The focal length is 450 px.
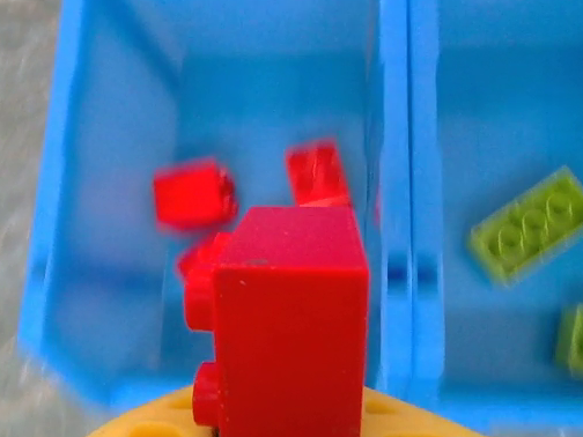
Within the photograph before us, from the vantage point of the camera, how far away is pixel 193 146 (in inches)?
11.86

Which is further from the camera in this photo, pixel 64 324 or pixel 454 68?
pixel 454 68

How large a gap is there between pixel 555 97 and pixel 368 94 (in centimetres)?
11.6

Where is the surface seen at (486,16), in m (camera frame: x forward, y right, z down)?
(0.264, 0.113, -0.116)

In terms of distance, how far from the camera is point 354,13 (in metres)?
0.261

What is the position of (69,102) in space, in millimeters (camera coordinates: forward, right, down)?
(195, -95, -50)

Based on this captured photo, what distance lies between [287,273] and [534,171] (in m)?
0.268

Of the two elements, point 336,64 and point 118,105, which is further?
point 336,64

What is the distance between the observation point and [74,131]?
19.7 cm

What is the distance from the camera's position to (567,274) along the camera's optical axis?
0.256 meters

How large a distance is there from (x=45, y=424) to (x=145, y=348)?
3.62 inches

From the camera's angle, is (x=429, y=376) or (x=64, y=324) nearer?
(x=429, y=376)

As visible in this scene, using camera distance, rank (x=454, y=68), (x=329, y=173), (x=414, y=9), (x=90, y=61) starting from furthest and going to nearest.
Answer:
(x=454, y=68) > (x=329, y=173) > (x=90, y=61) > (x=414, y=9)

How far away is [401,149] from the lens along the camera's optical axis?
0.563ft

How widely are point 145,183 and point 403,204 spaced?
0.157 metres

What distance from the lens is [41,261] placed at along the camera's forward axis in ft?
0.590

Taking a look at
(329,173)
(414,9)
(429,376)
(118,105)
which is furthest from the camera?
(329,173)

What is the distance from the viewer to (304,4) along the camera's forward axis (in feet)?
0.841

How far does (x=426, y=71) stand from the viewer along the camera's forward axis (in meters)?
0.178

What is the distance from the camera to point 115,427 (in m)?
0.070

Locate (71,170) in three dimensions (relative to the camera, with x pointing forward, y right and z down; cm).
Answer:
(19.3, -9.4, -2.0)

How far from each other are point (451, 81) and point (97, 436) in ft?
0.934

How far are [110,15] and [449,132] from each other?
20.1 cm
